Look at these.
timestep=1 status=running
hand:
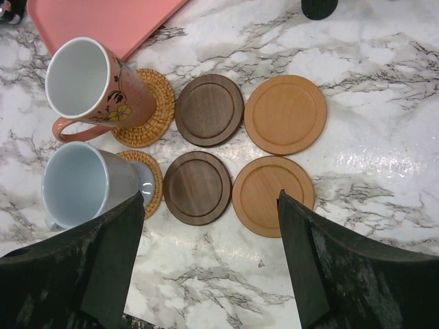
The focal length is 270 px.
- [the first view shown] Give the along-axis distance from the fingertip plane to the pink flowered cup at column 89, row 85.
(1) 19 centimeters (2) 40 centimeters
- (1) 19 centimeters
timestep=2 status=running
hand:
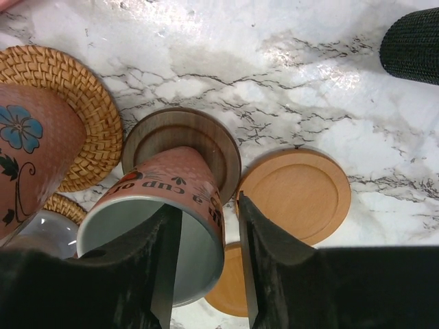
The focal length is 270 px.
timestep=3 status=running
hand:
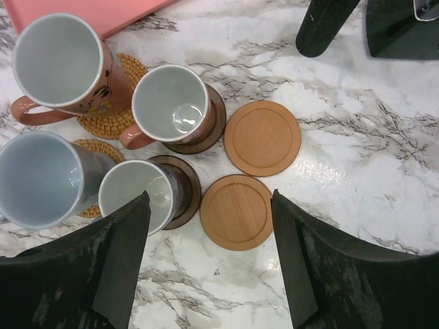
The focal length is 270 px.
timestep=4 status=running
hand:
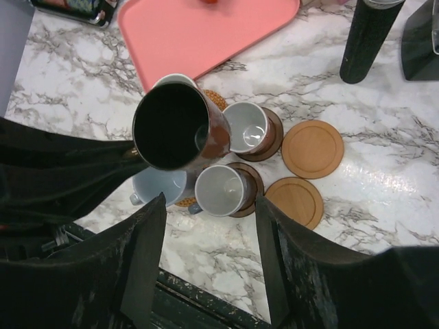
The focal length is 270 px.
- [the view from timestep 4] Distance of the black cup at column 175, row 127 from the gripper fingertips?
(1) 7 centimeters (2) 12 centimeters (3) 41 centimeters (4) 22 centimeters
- (2) 12 centimeters
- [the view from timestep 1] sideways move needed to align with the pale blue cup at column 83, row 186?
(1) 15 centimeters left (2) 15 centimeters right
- (1) 15 centimeters left
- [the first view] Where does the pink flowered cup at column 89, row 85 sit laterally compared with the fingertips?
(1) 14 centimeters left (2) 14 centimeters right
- (1) 14 centimeters left
